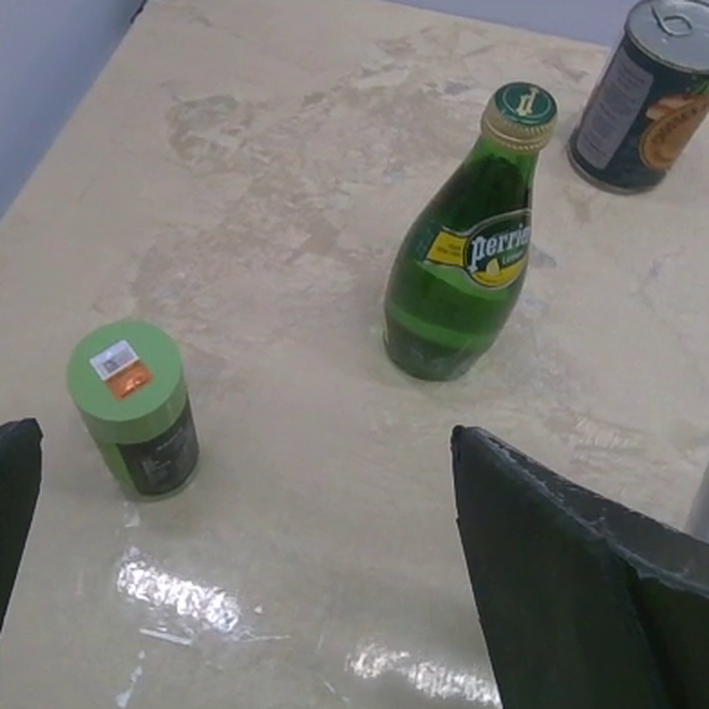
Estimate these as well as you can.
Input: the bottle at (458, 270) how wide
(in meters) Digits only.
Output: 0.052
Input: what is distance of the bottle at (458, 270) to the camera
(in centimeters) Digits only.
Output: 33.2
